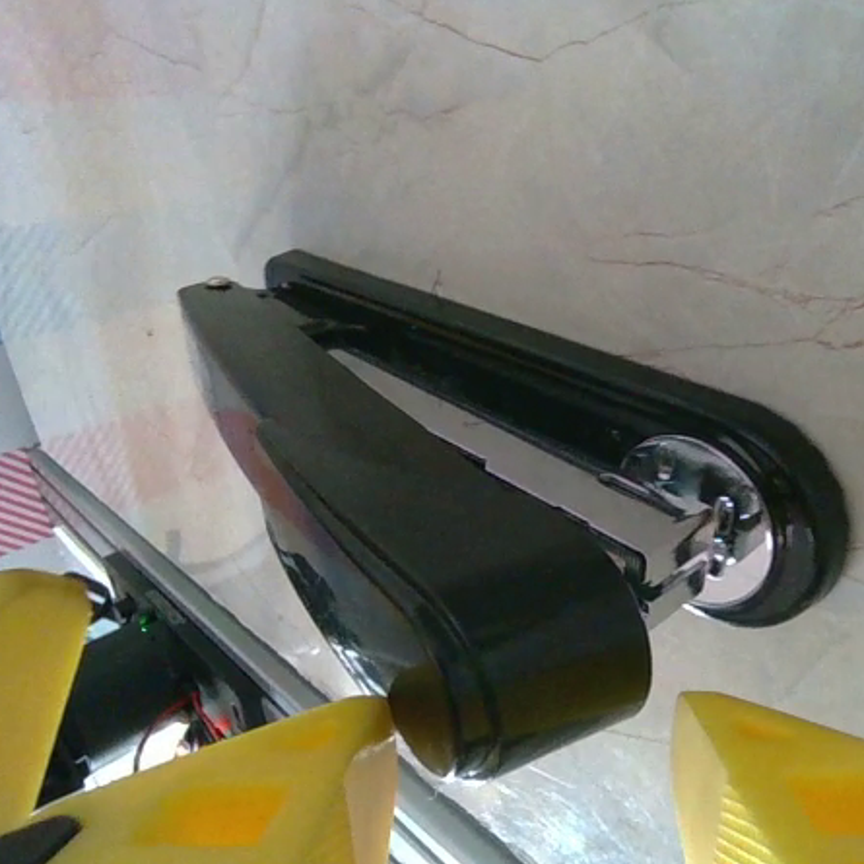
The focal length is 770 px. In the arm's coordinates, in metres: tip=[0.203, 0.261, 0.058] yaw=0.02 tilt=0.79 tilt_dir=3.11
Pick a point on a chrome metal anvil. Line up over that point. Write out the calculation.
Chrome metal anvil: pixel (715, 540)
Spot straight below the gripper: (699, 605)
Gap right in the image ≈ -0.001 m
Gap up in the image ≈ 0.008 m
Image right, in the arm's axes = (cos(yaw), sin(yaw)) = (cos(0.02), sin(0.02)) = (1.000, 0.020)
Image up, in the arm's axes = (-sin(yaw), cos(yaw)) = (-0.020, 1.000)
Move = gap right × image right + gap up × image up = -0.001 × (1.000, 0.020) + 0.008 × (-0.020, 1.000) = (-0.001, 0.008) m
New position = tip + move = (0.203, 0.261) + (-0.001, 0.008) = (0.202, 0.269) m
Distance to move = √((-0.001)² + 0.008²) = 0.008 m
Already lined up (within 0.02 m)? 0.008 < 0.02, so yes
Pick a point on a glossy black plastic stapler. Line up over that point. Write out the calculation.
Glossy black plastic stapler: pixel (435, 562)
Spot straight below the gripper: (699, 605)
Gap right in the image ≈ -0.010 m
Gap up in the image ≈ 0.023 m
Image right, in the arm's axes = (cos(yaw), sin(yaw)) = (cos(0.02), sin(0.02)) = (1.000, 0.020)
Image up, in the arm's axes = (-sin(yaw), cos(yaw)) = (-0.020, 1.000)
Move = gap right × image right + gap up × image up = -0.010 × (1.000, 0.020) + 0.023 × (-0.020, 1.000) = (-0.010, 0.023) m
New position = tip + move = (0.203, 0.261) + (-0.010, 0.023) = (0.193, 0.284) m
Distance to move = √((-0.010)² + 0.023²) = 0.025 m
Already lined up (within 0.02 m)? 0.025 ≥ 0.02, so no
